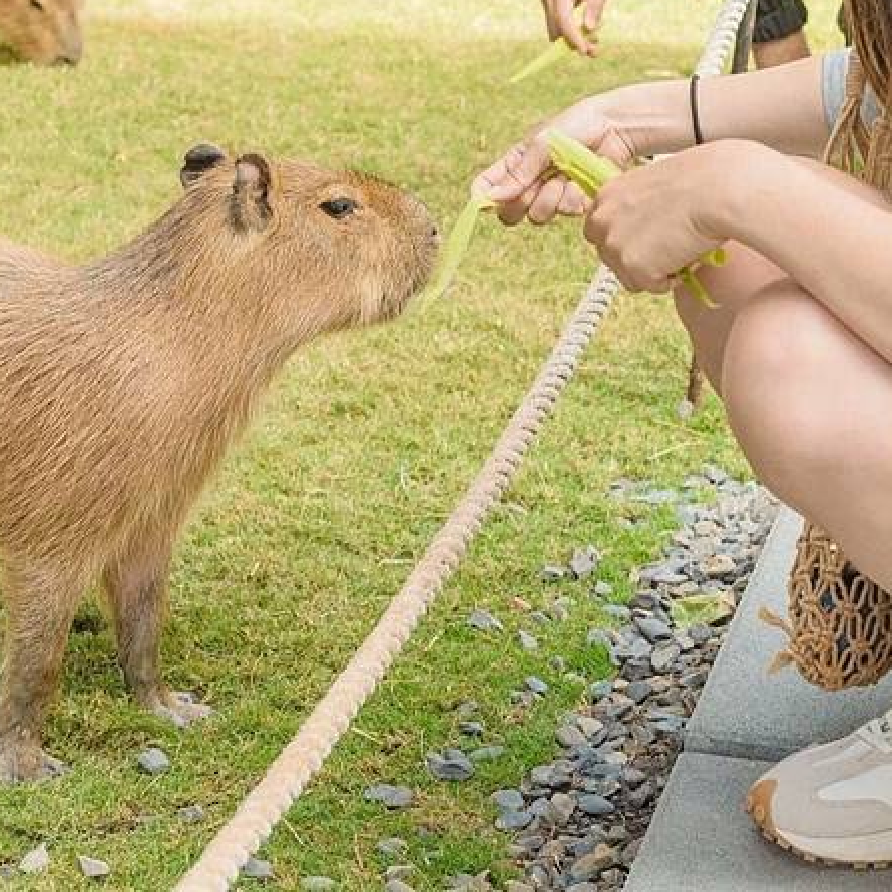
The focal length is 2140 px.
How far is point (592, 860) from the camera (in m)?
2.371
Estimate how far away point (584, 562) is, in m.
3.145
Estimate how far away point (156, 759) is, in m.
2.613
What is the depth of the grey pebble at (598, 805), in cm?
249.8
